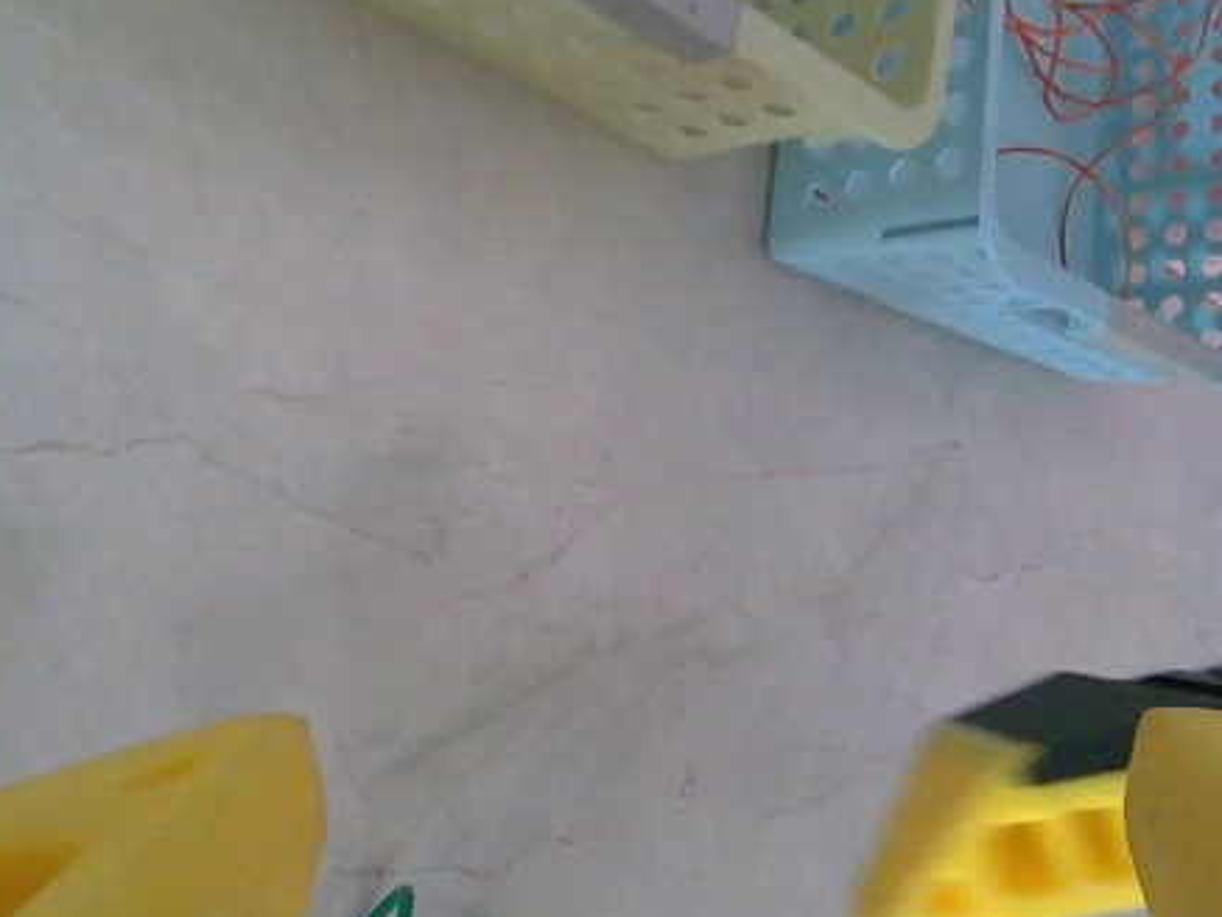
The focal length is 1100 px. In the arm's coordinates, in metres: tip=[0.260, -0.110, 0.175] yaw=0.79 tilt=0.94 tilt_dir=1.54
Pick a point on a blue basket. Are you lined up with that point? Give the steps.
Blue basket: pixel (938, 230)
Spot straight below the gripper: (120, 624)
Error right in the picture: about 0.162 m
Error up in the picture: about 0.088 m
Picture right, in the arm's axes = (cos(yaw), sin(yaw)) = (cos(0.79), sin(0.79)) = (0.704, 0.710)
Picture up, in the arm's axes = (-sin(yaw), cos(yaw)) = (-0.710, 0.704)
Move = error right * picture right + error up * picture up = 0.162 * (0.704, 0.710) + 0.088 * (-0.710, 0.704) = (0.052, 0.177) m
New position = tip + move = (0.260, -0.110) + (0.052, 0.177) = (0.312, 0.067) m
Distance to move = sqrt(0.052^2 + 0.177^2) = 0.184 m
Lined up (within 0.02 m)? 0.184 >= 0.02, so no
